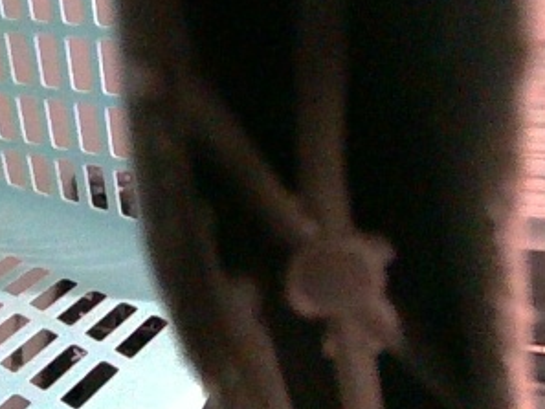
What is the true 3D distance from the spot at pixel x=10, y=147 to the spot at pixel x=111, y=221? Roughly is fine.
6 cm.

What is the true 3D distance from the spot at pixel x=41, y=50 to the spot at pixel x=59, y=283? Roughly is fine.
9 cm.

What is the true 3D distance from the spot at pixel x=26, y=347 to the spot at pixel x=70, y=98? Roughly is fine.
10 cm.

Depth reading at the spot at pixel x=41, y=50? Roughly is fine.
29 cm.

Range to the spot at pixel x=111, y=221? Roughly is fine.
31 cm.

Please tell me the depth of the spot at pixel x=26, y=347 as seen from the camera. Roughly is fine.
26 cm.

From this vantage point, how far off is the spot at pixel x=70, y=98? Roughly is fine.
29 cm.

